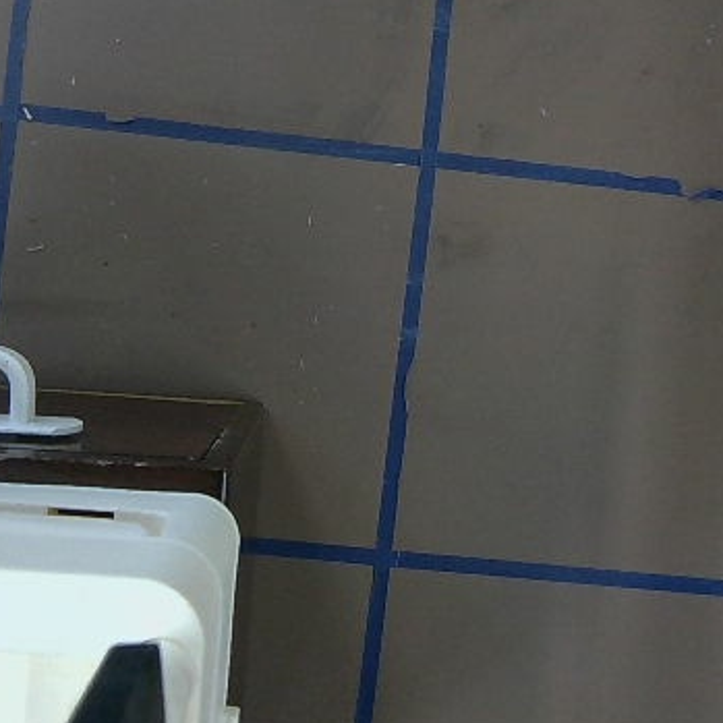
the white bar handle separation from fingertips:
29.7 cm
